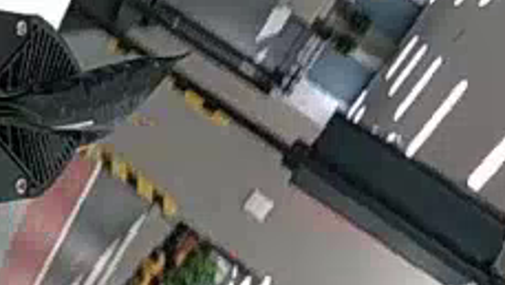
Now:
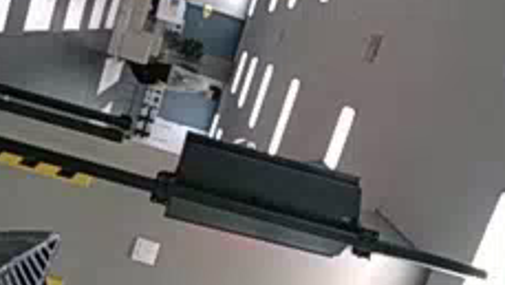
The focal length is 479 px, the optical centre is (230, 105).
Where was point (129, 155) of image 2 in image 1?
[270, 111]
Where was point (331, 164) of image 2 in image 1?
[476, 185]
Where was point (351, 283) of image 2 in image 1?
out of view
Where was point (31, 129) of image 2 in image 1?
[190, 57]
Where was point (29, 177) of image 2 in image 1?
[176, 100]
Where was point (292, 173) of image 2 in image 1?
[435, 186]
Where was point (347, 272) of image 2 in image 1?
out of view
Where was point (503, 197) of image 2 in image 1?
out of view
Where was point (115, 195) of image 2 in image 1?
[247, 143]
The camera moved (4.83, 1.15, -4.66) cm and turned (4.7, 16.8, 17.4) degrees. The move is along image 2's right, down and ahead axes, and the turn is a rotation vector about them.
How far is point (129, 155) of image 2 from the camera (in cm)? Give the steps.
Same point in image 1: (270, 111)
Lens distortion: small
Corrected for the turn = (270, 111) rotated by (-4.7, -16.8, -17.4) degrees = (136, 160)
Parallax in x = 136 - 129 = 7 px, too small to triangulate
Estimated depth ~ 254.9 cm
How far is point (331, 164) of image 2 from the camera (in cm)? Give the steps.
Same point in image 1: (476, 185)
Lens distortion: small
Corrected for the turn = (476, 185) rotated by (-4.7, -16.8, -17.4) degrees = (338, 165)
Parallax in x = 338 - 331 = 7 px, too small to triangulate
Estimated depth ~ 442.7 cm
